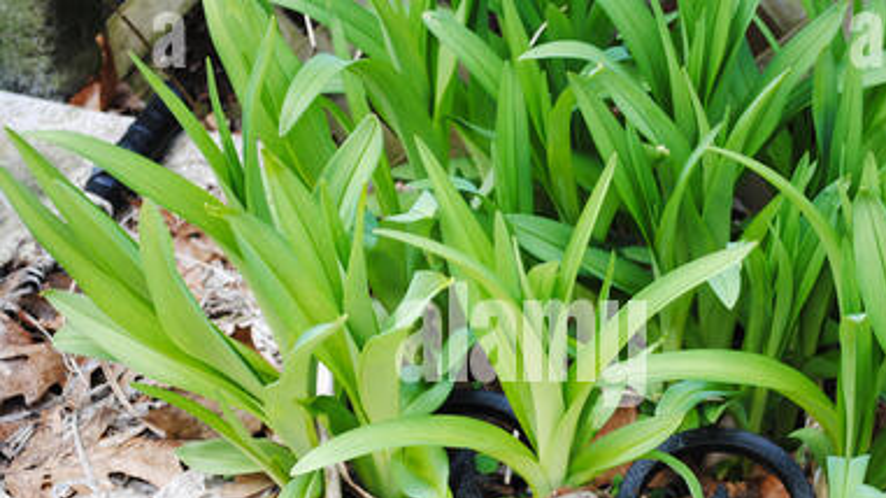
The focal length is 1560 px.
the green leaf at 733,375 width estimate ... 2.2 centimetres
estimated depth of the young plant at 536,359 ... 107.8 centimetres
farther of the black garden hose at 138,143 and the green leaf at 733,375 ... The black garden hose
